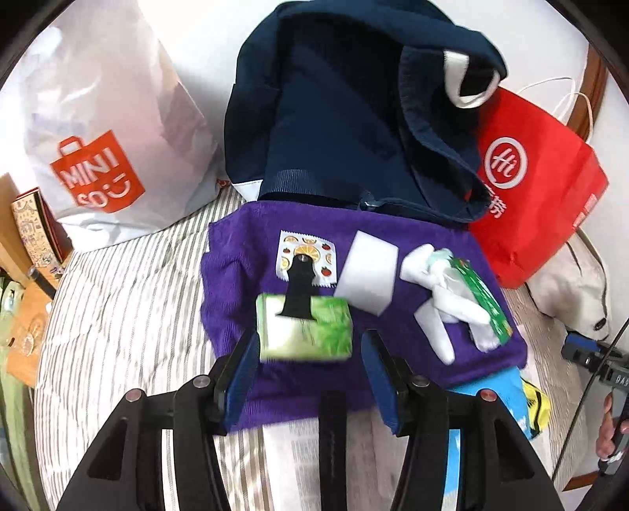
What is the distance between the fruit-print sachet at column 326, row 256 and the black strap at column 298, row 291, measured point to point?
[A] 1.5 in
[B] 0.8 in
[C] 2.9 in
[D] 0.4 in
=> C
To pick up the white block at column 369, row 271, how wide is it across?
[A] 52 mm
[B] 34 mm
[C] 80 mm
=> A
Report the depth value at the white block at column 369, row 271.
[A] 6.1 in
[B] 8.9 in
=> B
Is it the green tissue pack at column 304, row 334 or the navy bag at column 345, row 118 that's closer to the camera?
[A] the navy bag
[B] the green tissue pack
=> B
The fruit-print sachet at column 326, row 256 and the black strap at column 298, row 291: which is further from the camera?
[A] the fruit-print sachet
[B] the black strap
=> A
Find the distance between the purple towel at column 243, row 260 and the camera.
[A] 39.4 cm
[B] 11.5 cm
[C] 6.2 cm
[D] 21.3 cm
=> D
